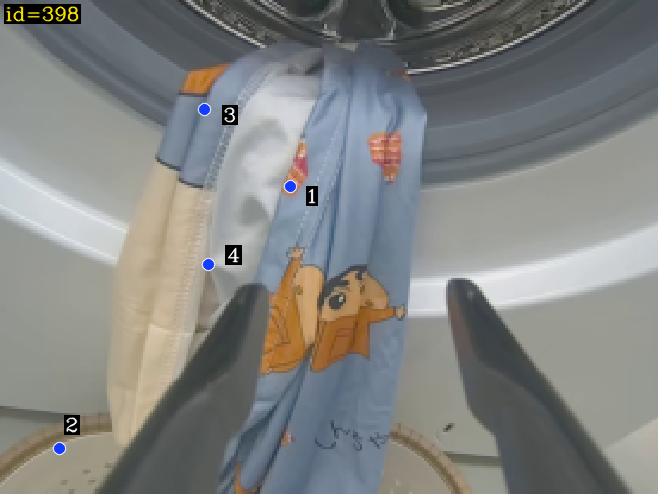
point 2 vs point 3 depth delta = 10 cm
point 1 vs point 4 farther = point 4
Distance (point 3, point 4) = 7 cm
